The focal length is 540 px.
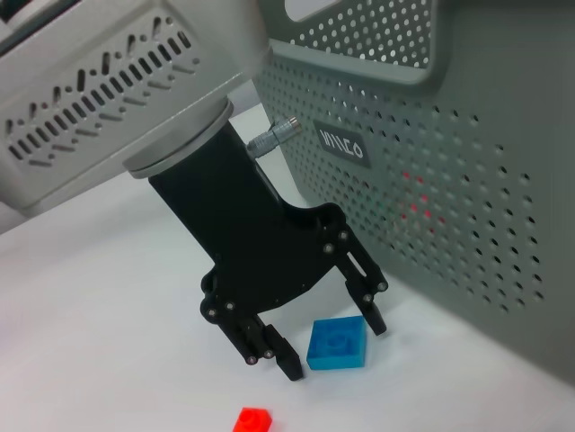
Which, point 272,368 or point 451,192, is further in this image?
point 272,368

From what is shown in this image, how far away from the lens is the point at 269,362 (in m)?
0.336

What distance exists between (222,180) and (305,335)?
0.485 feet

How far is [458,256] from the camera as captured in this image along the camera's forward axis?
26.8 centimetres

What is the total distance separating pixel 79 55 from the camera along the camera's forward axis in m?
0.173

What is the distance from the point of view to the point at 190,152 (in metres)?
0.216

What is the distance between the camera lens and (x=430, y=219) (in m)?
0.270

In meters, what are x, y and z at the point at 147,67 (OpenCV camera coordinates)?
(-0.048, -0.050, 0.181)

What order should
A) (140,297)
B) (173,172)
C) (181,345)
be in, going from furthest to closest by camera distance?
(140,297), (181,345), (173,172)

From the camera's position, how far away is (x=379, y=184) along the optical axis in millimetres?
295

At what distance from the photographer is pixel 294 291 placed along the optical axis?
27.4 cm

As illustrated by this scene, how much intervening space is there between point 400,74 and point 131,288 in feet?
1.041

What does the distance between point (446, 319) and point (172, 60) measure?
0.216 metres

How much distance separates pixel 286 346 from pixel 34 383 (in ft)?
0.692

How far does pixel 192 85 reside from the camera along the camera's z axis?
0.187 meters

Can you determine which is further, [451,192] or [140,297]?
[140,297]

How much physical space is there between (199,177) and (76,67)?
0.069 metres

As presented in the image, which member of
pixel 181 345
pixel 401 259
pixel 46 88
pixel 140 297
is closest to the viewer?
pixel 46 88

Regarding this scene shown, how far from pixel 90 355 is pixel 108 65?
28.3 centimetres

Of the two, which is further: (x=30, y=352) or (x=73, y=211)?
(x=73, y=211)

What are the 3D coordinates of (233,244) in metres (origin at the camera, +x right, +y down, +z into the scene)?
(-0.028, 0.012, 0.252)

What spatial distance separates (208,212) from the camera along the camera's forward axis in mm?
241

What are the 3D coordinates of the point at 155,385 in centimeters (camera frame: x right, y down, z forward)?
(-8.8, 10.8, 35.4)
